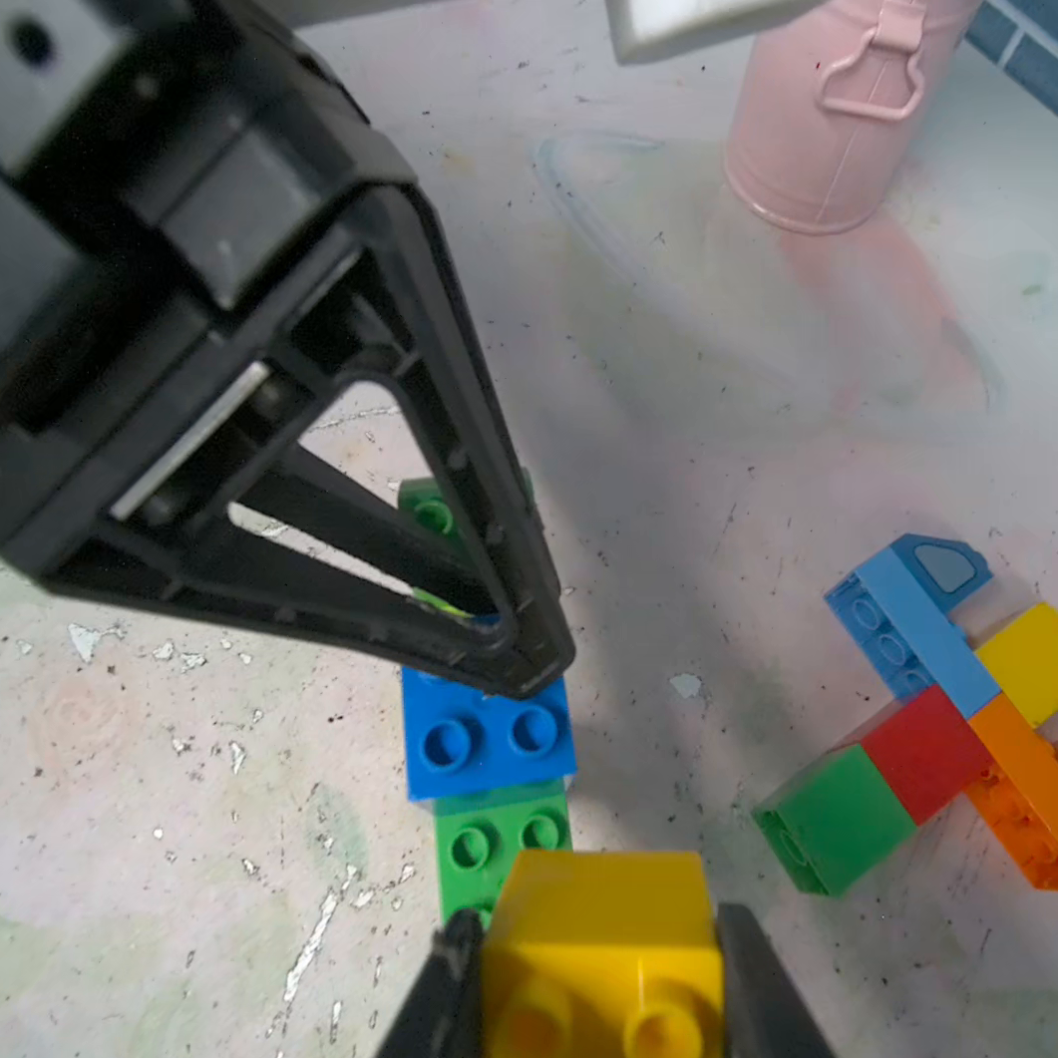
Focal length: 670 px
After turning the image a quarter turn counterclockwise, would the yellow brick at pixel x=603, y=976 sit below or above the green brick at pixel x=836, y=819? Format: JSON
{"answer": "below"}
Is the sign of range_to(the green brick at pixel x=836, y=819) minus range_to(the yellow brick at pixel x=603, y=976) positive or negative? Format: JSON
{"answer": "positive"}
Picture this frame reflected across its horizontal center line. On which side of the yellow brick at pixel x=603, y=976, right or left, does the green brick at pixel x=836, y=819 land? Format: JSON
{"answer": "right"}
